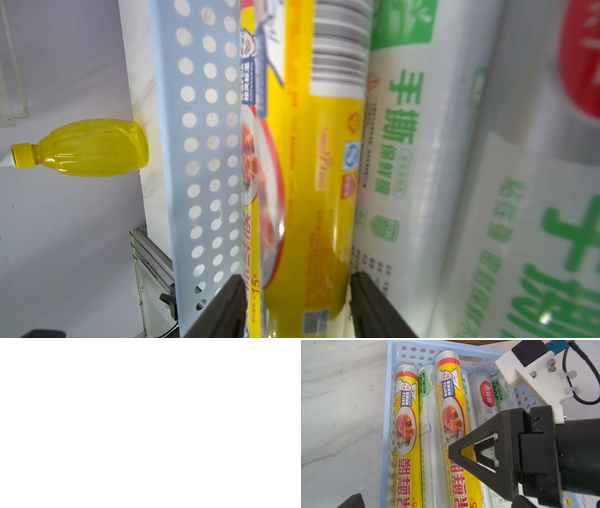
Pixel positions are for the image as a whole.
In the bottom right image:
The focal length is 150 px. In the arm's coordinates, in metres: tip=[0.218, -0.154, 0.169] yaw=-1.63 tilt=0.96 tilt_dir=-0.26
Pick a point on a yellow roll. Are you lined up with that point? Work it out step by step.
Yellow roll: at (451, 414)
Going straight down, the gripper lands at: (415, 501)
Error right in the image ≈ 0.037 m
Error up in the image ≈ 0.098 m
Image right, in the arm's axes = (cos(yaw), sin(yaw)) = (cos(-1.63), sin(-1.63)) = (-0.059, -0.998)
Image up, in the arm's axes = (-sin(yaw), cos(yaw)) = (0.998, -0.059)
Move = error right * image right + error up * image up = 0.037 * (-0.059, -0.998) + 0.098 * (0.998, -0.059) = (0.096, -0.043) m
New position = tip + move = (0.218, -0.154) + (0.096, -0.043) = (0.314, -0.197) m
Distance to move = sqrt(0.096^2 + (-0.043)^2) = 0.105 m
Lined up (within 0.02 m)? 0.105 >= 0.02, so no
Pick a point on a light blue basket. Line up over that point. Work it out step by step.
Light blue basket: at (390, 377)
Going straight down, the gripper lands at: (415, 501)
Error right in the image ≈ -0.048 m
Error up in the image ≈ 0.134 m
Image right, in the arm's axes = (cos(yaw), sin(yaw)) = (cos(-1.63), sin(-1.63)) = (-0.059, -0.998)
Image up, in the arm's axes = (-sin(yaw), cos(yaw)) = (0.998, -0.059)
Move = error right * image right + error up * image up = -0.048 * (-0.059, -0.998) + 0.134 * (0.998, -0.059) = (0.137, 0.040) m
New position = tip + move = (0.218, -0.154) + (0.137, 0.040) = (0.355, -0.114) m
Distance to move = sqrt(0.137^2 + 0.040^2) = 0.143 m
Lined up before the move (within 0.02 m)? 0.143 >= 0.02, so no
